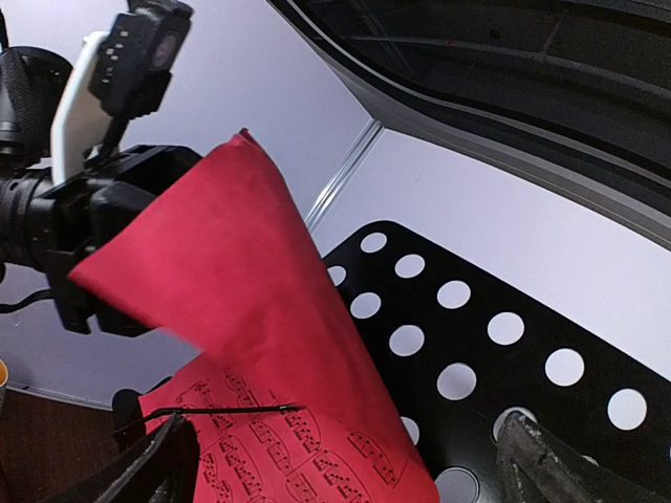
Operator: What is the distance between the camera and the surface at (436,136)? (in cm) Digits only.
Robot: 251.7
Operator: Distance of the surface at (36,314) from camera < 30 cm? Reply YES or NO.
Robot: NO
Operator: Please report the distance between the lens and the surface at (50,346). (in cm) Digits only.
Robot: 56.4
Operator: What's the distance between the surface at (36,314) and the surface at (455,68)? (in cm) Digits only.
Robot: 325.8
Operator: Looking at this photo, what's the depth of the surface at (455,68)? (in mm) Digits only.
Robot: 2758
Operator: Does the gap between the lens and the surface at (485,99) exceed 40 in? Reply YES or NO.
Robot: YES
